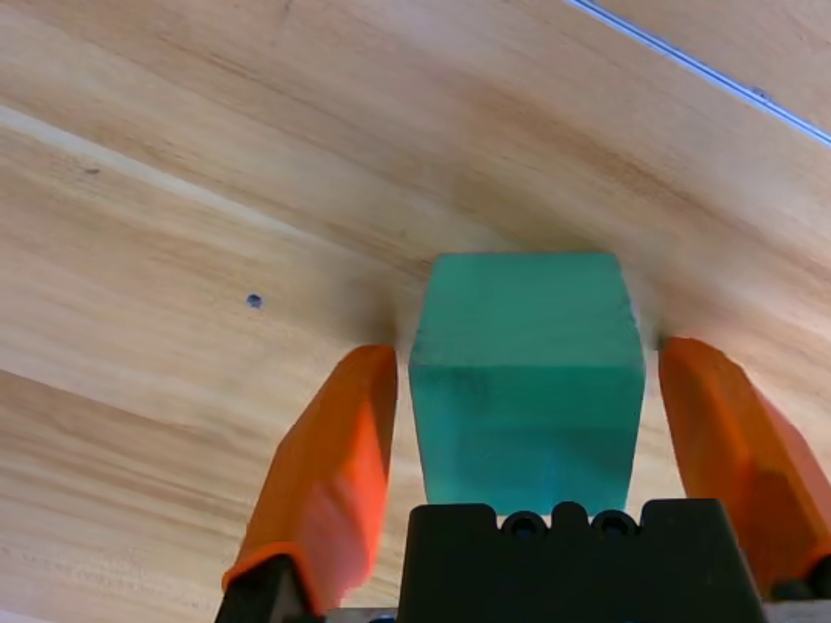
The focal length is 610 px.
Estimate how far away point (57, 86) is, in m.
0.118
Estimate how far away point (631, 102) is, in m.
0.115
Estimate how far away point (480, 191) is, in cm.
12.7
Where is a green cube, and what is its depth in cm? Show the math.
Location: (528, 368)
Edge pixels: (411, 383), (644, 383)
Size in pixels = 644 − 411 = 233 px
True size ≈ 3.9 cm
Depth = focal length × true size ÷ size in pixels = 610 × 3.9 ÷ 233 = 10.2 cm
